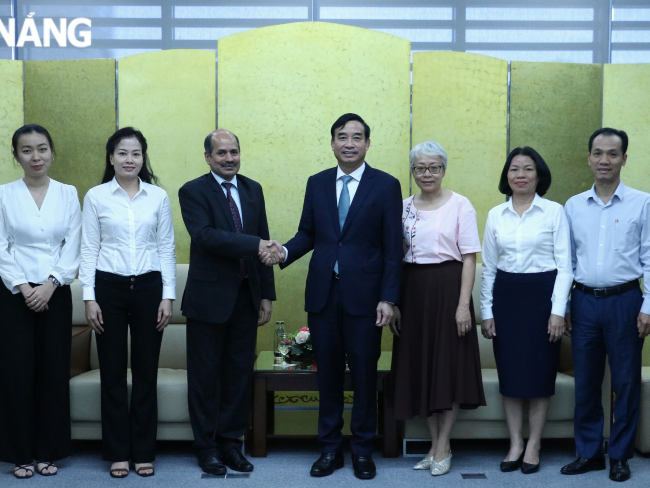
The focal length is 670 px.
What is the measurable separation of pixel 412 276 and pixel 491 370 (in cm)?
94

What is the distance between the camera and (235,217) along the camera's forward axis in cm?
329

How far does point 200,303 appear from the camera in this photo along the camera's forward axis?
10.5 feet

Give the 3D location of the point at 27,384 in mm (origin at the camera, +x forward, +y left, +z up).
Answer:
(3150, 1406, -665)

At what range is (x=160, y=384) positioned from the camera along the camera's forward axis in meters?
3.49

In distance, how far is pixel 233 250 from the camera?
3.11m

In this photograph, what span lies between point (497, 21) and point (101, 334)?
3.54 metres

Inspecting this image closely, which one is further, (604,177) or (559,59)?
(559,59)

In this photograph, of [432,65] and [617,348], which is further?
[432,65]

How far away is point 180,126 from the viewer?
4485mm

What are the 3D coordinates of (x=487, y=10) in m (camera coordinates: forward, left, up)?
(4.91, -1.19, 1.70)

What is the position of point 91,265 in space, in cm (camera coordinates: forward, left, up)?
(317, 111, -10)

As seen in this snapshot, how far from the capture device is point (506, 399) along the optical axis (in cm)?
343

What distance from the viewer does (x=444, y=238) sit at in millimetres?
3207

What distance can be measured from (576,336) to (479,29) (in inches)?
101

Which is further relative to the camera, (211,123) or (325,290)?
(211,123)

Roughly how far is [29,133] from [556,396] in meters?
2.95

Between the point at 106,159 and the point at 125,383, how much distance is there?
1.10 metres

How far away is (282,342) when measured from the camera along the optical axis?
379 cm

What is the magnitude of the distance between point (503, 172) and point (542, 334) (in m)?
0.83

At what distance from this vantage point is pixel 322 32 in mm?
4481
